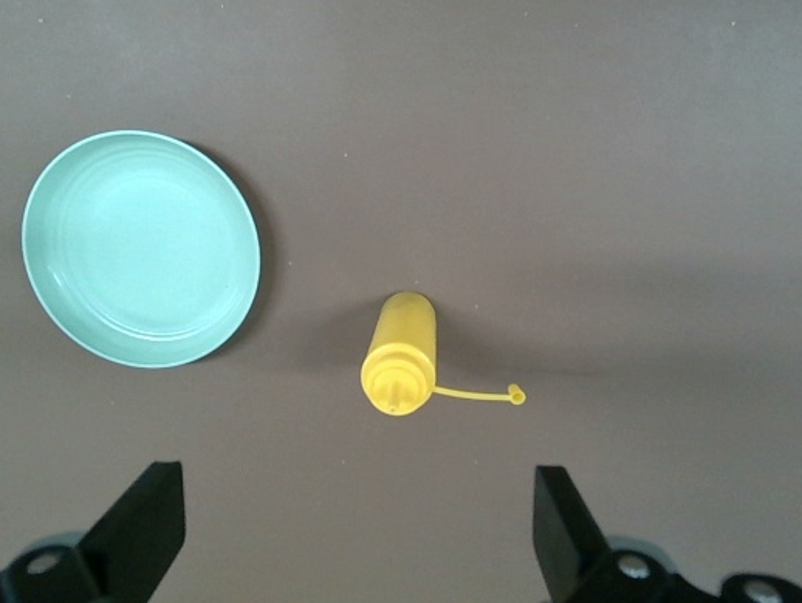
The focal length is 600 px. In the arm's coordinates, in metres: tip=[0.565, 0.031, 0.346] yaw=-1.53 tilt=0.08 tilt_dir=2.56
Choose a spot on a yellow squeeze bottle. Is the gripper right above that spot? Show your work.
Yellow squeeze bottle: pixel (401, 361)
Spot straight below the gripper: (405, 256)
Error right in the picture ≈ 0.002 m
Error up in the picture ≈ -0.040 m
Picture right, in the arm's axes = (cos(yaw), sin(yaw)) = (cos(-1.53), sin(-1.53)) = (0.041, -0.999)
Picture up, in the arm's axes = (-sin(yaw), cos(yaw)) = (0.999, 0.041)
Move = error right × picture right + error up × picture up = 0.002 × (0.041, -0.999) + (-0.040) × (0.999, 0.041) = (-0.040, -0.004) m
Goal = tip + move = (0.565, 0.031) + (-0.040, -0.004) = (0.525, 0.027) m
Distance to move = √((-0.040)² + (-0.004)²) = 0.040 m
Lined up (within 0.02 m)? 0.040 ≥ 0.02, so no
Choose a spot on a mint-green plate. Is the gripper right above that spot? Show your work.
Mint-green plate: pixel (140, 237)
Spot straight below the gripper: (405, 256)
Error right in the picture ≈ -0.224 m
Error up in the picture ≈ 0.017 m
Picture right, in the arm's axes = (cos(yaw), sin(yaw)) = (cos(-1.53), sin(-1.53)) = (0.041, -0.999)
Picture up, in the arm's axes = (-sin(yaw), cos(yaw)) = (0.999, 0.041)
Move = error right × picture right + error up × picture up = -0.224 × (0.041, -0.999) + 0.017 × (0.999, 0.041) = (0.008, 0.224) m
Goal = tip + move = (0.565, 0.031) + (0.008, 0.224) = (0.573, 0.255) m
Distance to move = √(0.008² + 0.224²) = 0.224 m
Lined up (within 0.02 m)? 0.224 ≥ 0.02, so no
